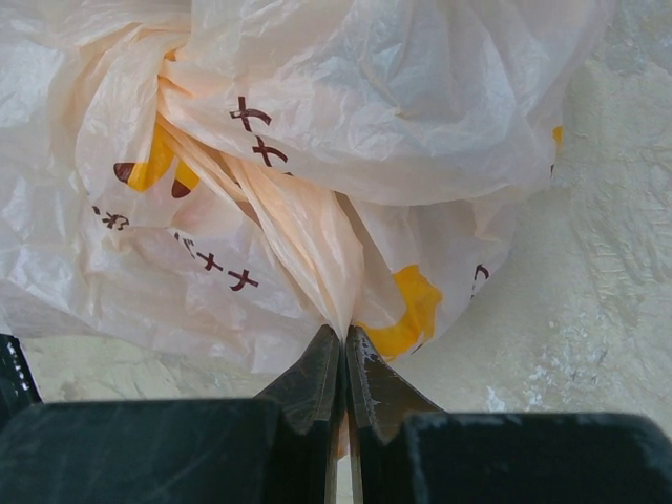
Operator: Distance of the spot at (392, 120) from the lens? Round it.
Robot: About 12 cm.
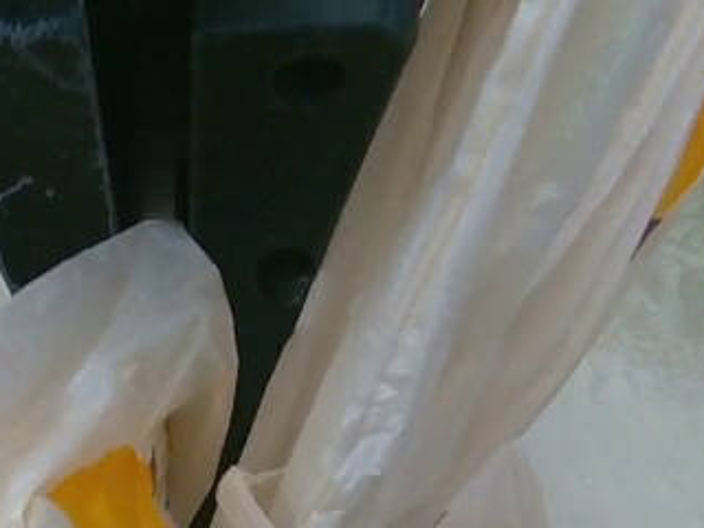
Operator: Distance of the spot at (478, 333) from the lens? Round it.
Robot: About 12 cm.
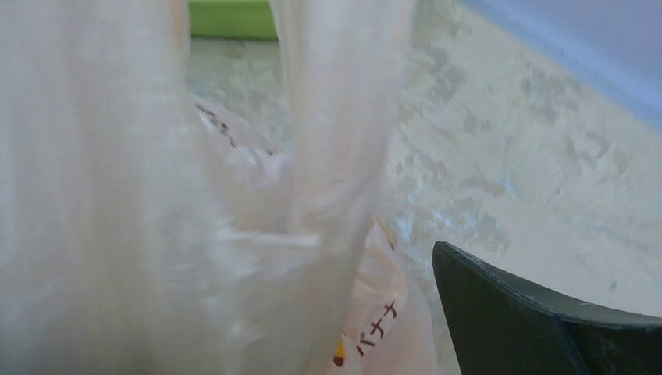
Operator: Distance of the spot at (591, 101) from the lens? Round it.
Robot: About 34 cm.
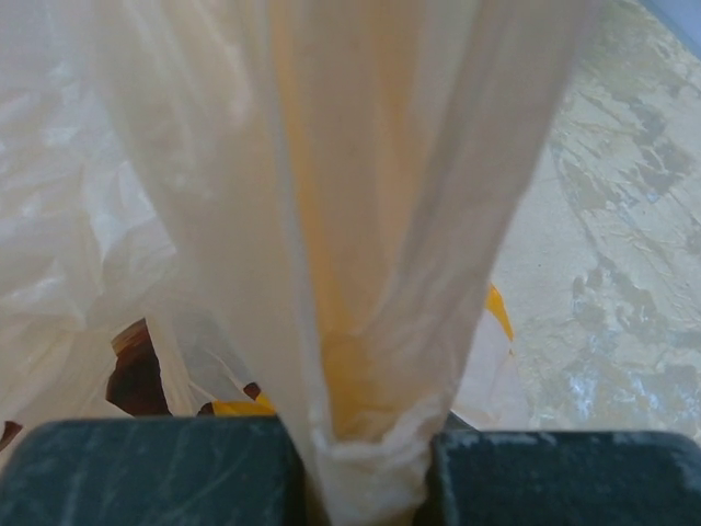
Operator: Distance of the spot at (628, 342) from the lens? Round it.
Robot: About 26 cm.
